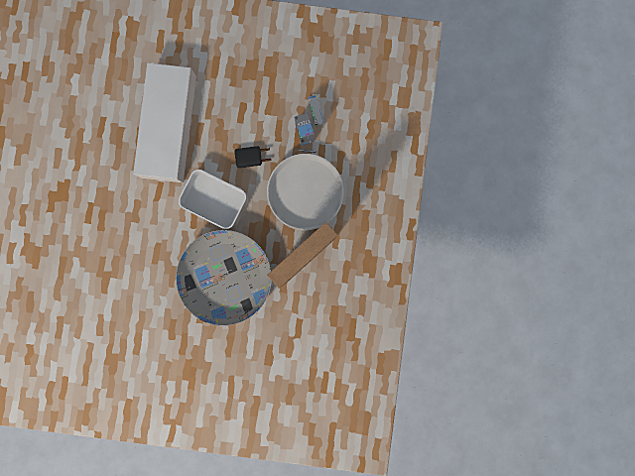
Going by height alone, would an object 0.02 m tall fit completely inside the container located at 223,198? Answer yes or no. Yes
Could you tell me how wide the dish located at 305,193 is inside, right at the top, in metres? 0.13
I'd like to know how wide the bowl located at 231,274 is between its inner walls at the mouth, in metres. 0.16
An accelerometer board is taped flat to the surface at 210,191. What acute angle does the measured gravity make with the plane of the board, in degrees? 90
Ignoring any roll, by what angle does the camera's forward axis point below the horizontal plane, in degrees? 88
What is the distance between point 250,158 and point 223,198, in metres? 0.09
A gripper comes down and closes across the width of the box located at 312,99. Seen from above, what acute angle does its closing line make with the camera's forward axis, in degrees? 75
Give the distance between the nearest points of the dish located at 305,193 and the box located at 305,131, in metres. 0.02
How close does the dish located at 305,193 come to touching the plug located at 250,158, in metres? 0.02
